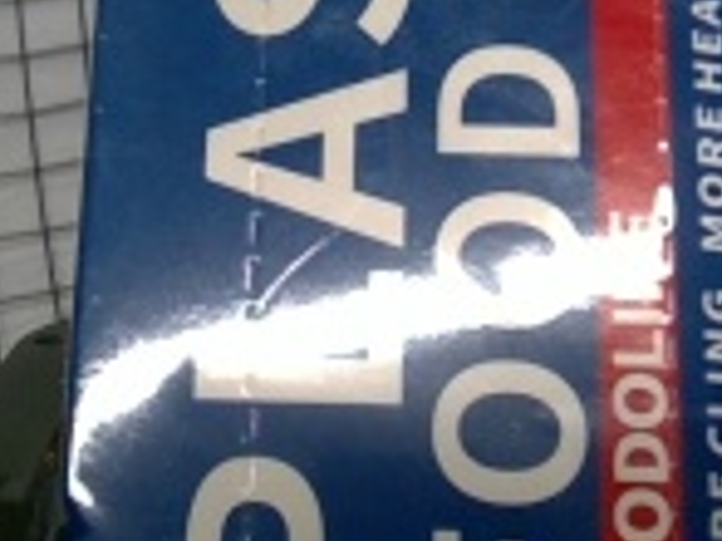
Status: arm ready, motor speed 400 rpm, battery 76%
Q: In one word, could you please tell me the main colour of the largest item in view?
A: Blue
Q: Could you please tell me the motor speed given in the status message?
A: 400 rpm
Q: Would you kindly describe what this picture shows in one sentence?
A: A close-up of a shiny blue box with large white lettering and a red stripe, with a bright glare across it and a pale, lined surface at the left.
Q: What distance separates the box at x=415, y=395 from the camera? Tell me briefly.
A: In this image, the depth of the box at x=415, y=395 is roughly 2.8 inches.
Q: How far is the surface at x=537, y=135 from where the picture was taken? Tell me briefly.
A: In this image, the depth of the surface at x=537, y=135 is roughly 3.1 inches.
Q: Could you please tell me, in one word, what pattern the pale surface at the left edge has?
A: Grid
